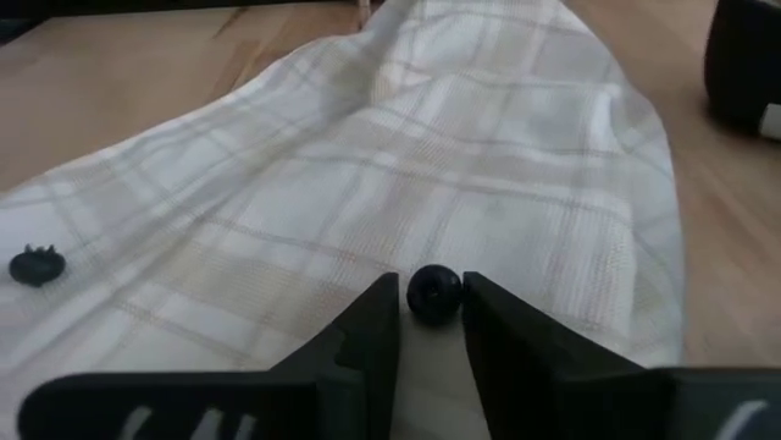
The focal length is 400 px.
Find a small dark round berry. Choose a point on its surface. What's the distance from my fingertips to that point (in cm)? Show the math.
Where the fingertips would meet: pixel (437, 288), depth: about 10.9 cm
Small dark round berry: pixel (435, 293), depth: about 10.5 cm
Ahead = object depth - fingertip depth = 10.5 - 10.9 = -0.4 cm
Right of the fingertips: about -0.1 cm
Down from the fingertips: about 0.1 cm
Distance = sqrt(ahead^2 + right^2 + down^2) = sqrt((-0.4)^2 + (-0.1)^2 + 0.1^2) = 0.4 cm
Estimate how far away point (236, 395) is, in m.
0.036
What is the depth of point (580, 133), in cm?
15.7
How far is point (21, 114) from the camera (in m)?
0.251
